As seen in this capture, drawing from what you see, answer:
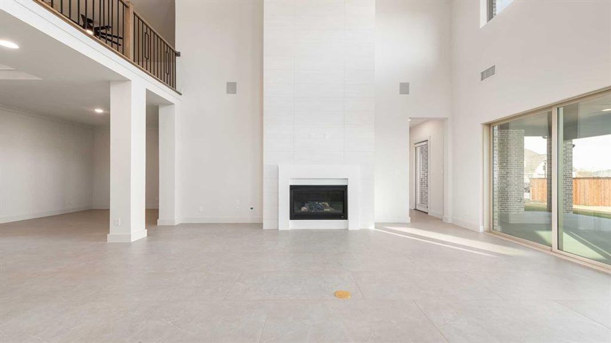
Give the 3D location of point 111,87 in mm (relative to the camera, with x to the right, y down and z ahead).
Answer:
(-3177, -1386, 4523)

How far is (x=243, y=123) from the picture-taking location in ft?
20.7

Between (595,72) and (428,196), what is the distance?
4.85 metres

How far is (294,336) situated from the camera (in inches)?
73.6

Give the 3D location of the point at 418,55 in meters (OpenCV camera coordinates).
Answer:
(2.65, -2.74, 6.48)

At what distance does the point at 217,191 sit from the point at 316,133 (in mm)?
2632

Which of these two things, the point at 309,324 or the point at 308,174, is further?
the point at 308,174

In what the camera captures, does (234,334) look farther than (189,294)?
No

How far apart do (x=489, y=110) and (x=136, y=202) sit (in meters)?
6.53

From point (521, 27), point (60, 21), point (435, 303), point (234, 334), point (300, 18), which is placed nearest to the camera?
point (234, 334)

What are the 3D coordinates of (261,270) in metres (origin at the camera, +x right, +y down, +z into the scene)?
(-0.51, 1.13, 3.16)

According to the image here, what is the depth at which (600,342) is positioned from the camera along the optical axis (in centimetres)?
181

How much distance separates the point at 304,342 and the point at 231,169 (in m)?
4.96

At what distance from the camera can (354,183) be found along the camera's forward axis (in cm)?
570

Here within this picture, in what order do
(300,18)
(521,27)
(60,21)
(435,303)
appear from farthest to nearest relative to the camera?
(300,18)
(521,27)
(60,21)
(435,303)

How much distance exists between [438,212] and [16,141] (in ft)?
35.1

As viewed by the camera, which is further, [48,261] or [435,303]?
[48,261]

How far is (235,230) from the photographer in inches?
217

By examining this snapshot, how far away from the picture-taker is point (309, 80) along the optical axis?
227 inches

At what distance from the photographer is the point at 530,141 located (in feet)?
14.5

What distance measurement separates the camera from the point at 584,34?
3.37 m

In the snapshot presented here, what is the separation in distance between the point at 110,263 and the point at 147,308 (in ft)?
5.32

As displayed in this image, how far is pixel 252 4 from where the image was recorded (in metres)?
6.38
